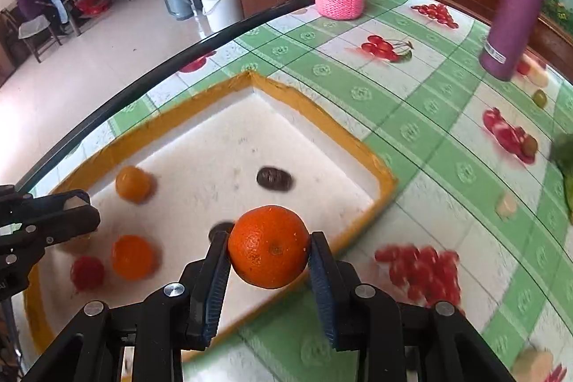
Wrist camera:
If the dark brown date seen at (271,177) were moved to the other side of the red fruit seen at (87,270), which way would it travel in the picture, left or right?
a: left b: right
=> a
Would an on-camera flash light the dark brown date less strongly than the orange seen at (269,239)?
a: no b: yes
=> b
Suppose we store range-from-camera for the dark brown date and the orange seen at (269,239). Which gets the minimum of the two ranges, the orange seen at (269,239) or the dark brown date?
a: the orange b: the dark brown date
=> a
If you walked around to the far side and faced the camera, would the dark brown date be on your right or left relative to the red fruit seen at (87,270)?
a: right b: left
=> b
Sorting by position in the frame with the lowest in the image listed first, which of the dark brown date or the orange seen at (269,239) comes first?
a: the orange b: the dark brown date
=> a
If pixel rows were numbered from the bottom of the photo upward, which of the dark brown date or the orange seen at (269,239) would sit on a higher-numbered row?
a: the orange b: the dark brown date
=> b
